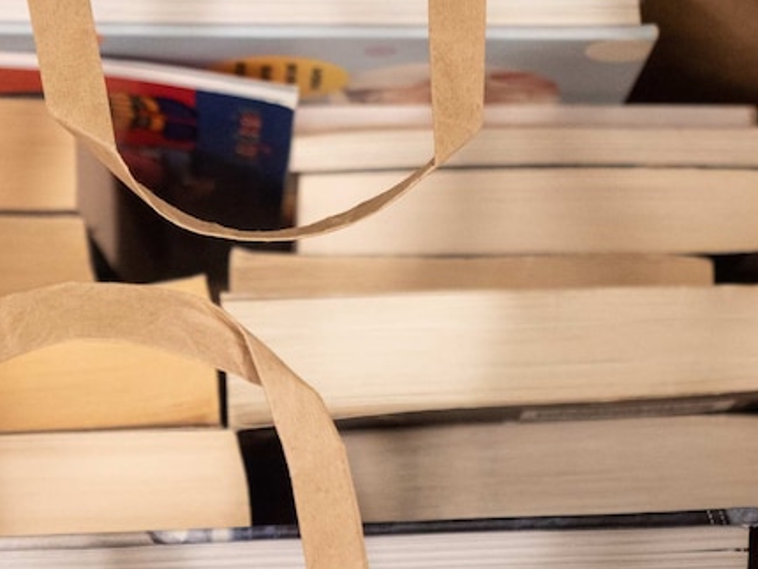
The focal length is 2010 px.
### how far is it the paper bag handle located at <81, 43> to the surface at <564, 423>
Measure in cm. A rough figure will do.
15 cm

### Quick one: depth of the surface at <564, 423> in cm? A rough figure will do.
48 cm

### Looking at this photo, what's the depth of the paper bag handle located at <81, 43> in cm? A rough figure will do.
44 cm

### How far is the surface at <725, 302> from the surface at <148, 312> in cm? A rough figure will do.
14 cm

